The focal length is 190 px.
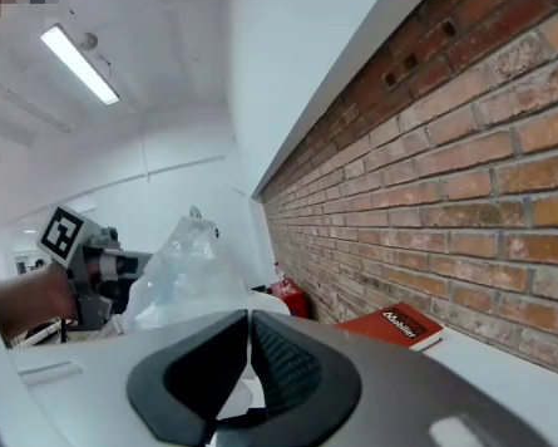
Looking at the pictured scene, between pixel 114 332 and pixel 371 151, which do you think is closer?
pixel 371 151

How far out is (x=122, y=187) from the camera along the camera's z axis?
2.28m

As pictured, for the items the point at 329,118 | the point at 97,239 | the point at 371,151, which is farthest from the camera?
the point at 329,118

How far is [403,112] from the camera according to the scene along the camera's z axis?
15.31 inches

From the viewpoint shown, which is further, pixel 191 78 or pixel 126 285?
pixel 191 78

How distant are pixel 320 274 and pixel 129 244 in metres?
2.76

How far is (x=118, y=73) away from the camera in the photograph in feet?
4.76

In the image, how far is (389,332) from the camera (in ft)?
1.27

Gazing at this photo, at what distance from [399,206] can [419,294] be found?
0.818ft

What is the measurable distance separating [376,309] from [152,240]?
9.318ft

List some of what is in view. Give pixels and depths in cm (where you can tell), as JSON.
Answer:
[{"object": "bag", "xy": [176, 270]}, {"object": "red book", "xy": [395, 325], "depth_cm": 40.2}]

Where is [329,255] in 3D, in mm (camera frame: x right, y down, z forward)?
(265, 167, 983)

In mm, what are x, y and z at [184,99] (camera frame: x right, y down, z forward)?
(-1455, -1999, 2448)

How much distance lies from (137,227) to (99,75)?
2.07 meters

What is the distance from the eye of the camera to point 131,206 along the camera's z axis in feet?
7.61

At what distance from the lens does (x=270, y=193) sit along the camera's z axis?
2.01 m

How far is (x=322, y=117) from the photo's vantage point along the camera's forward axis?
72.3 cm

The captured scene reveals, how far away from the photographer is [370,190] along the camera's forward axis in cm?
59.0
